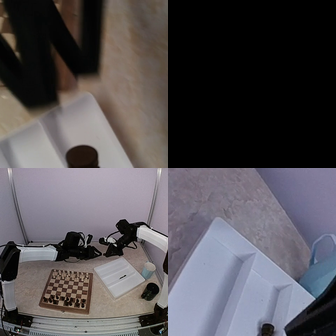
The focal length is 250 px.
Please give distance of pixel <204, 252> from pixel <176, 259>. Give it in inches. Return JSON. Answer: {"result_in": 1.8}
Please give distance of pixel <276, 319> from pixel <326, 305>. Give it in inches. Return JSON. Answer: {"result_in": 10.4}
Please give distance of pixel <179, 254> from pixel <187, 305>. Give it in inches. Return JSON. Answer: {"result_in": 2.8}
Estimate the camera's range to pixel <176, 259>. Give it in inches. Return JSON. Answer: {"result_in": 12.4}
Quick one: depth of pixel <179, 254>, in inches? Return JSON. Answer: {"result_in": 12.6}
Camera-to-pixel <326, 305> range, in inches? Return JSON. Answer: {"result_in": 4.5}
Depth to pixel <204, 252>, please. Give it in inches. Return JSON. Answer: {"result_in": 13.6}
